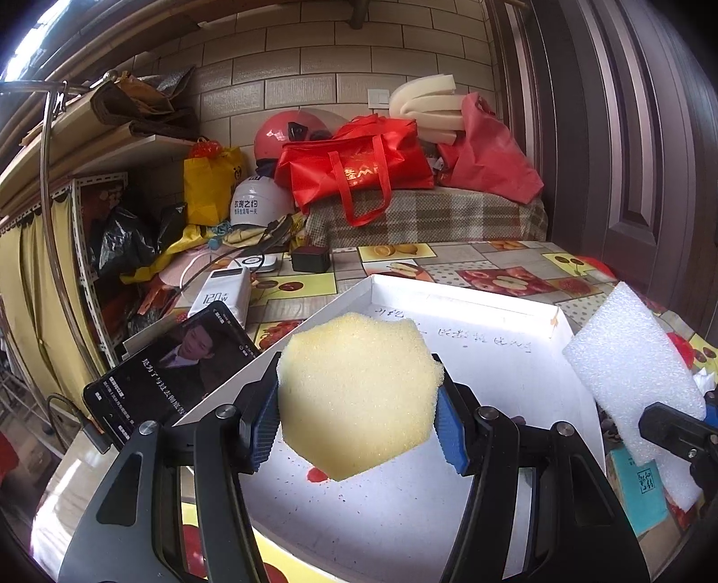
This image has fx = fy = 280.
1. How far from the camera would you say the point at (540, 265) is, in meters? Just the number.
0.49
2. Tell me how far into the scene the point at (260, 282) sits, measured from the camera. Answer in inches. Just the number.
18
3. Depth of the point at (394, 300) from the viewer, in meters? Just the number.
0.35
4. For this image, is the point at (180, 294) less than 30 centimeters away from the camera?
no
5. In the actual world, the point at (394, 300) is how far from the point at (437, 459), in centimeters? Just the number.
22
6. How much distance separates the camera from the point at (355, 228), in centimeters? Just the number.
71
